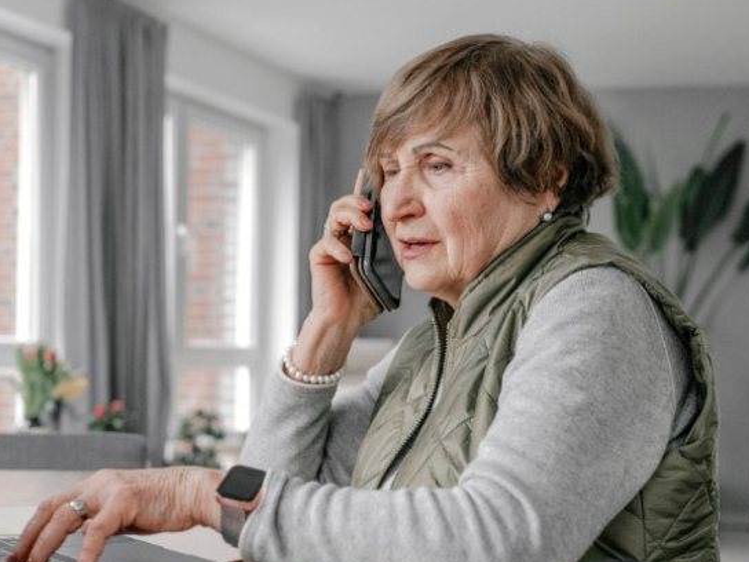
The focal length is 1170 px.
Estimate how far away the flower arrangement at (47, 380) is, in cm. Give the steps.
Edge pixels: (39, 343), (39, 426)
True size ≈ 30.8 cm
Size in the image = 426 − 343 = 83 px
Depth = focal length × true size ÷ size in the image = 1170 × 30.8 ÷ 83 = 434.2 cm
